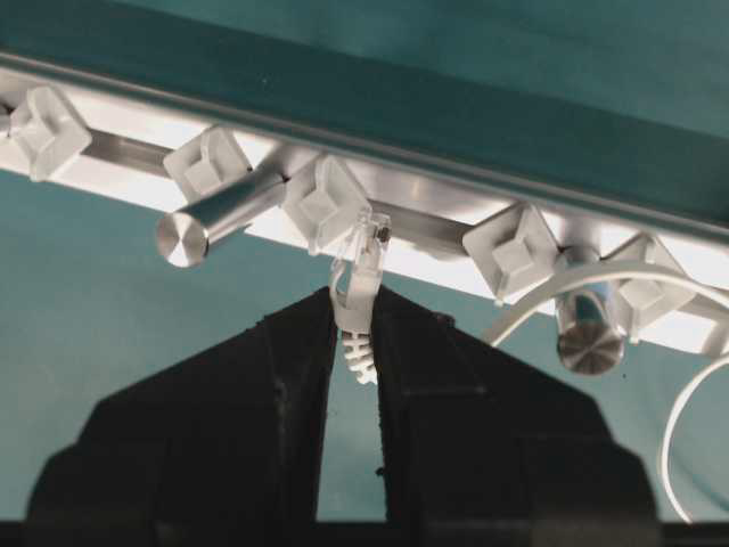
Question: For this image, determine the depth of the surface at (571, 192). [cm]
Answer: About 20.0 cm from the camera.

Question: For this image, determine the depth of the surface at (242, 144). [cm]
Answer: About 19.9 cm from the camera.

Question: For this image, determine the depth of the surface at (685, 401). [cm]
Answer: About 20.7 cm from the camera.

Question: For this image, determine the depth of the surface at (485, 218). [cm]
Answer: About 18.7 cm from the camera.

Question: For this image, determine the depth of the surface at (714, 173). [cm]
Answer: About 19.9 cm from the camera.

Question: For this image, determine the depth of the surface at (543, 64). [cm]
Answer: About 20.2 cm from the camera.

